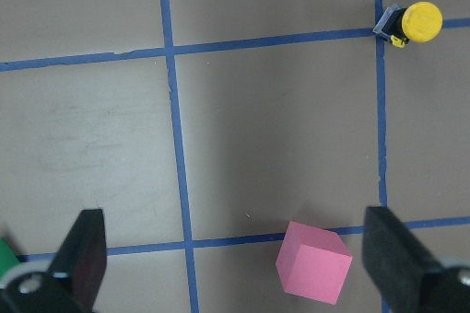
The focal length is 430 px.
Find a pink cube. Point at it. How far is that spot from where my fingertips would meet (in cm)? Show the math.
Where the fingertips would meet: at (233, 215), depth ≈ 15.9 cm
Pink cube: at (312, 264), depth ≈ 46.7 cm
Forward = object depth - fingertip depth = 46.7 - 15.9 = 30.8 cm
Right of the fingertips ≈ 10.8 cm
Down from the fingertips ≈ 12.8 cm
Distance = √(forward² + right² + down²) = √(30.8² + 10.8² + 12.8²) = 35.1 cm
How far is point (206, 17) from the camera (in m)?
0.485
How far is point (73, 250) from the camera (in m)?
0.115
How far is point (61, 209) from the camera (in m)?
0.524
